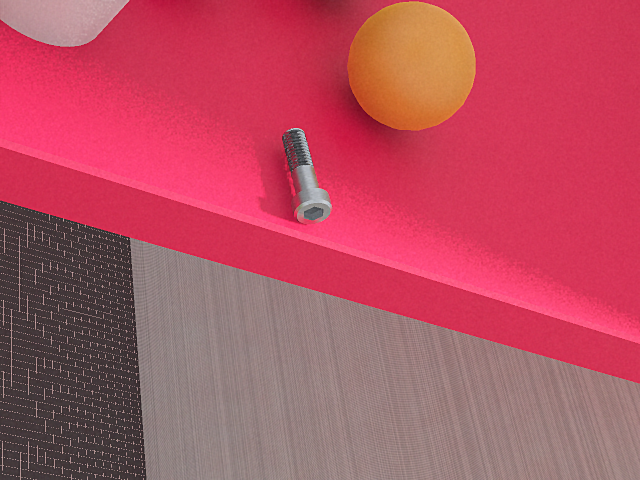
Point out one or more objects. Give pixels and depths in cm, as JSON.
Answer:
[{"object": "ball", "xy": [411, 65], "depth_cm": 56.6}]

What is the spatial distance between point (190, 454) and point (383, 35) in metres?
0.787

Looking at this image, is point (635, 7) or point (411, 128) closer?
point (411, 128)

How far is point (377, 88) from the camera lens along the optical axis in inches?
22.58

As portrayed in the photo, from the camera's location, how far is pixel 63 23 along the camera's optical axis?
49.8 cm

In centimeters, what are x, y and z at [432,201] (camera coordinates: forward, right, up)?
(59.2, 5.0, 1.7)

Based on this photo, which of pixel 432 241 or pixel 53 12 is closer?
pixel 53 12

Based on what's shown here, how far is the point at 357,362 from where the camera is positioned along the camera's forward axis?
3.570 ft

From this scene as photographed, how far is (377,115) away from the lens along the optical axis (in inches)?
23.07

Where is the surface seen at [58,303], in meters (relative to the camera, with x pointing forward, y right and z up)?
(1.424, -0.278, -0.068)

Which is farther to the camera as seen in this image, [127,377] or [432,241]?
[127,377]

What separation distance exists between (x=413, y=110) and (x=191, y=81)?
0.321 feet

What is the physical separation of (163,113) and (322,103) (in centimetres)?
9.2

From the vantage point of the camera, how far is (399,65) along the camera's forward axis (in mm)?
566

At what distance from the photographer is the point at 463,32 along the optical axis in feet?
1.905

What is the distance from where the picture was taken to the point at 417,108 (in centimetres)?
57.4

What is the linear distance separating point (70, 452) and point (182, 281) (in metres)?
0.211

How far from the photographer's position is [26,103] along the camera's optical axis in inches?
18.91
